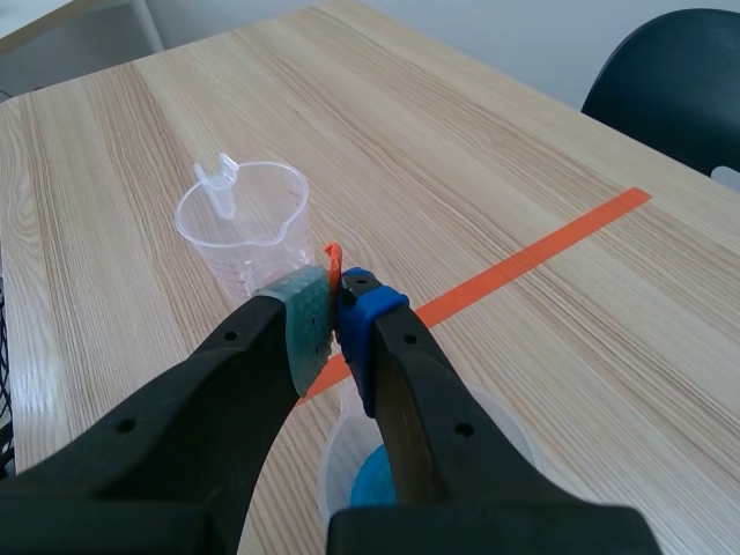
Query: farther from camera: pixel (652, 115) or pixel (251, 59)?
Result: pixel (251, 59)
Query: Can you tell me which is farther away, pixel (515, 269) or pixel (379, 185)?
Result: pixel (379, 185)
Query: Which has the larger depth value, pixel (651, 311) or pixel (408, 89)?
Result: pixel (408, 89)
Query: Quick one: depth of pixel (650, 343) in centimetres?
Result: 31.2
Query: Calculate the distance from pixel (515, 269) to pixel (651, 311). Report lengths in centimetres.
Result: 10.2
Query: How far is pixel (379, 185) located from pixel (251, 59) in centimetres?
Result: 37.9
